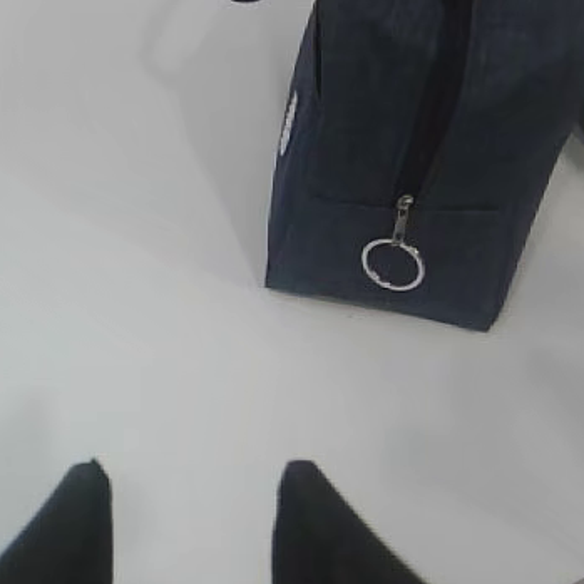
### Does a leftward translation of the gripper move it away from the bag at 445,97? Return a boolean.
True

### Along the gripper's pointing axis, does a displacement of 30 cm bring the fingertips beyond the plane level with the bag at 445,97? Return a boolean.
True

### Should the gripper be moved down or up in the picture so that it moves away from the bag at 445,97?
Down.

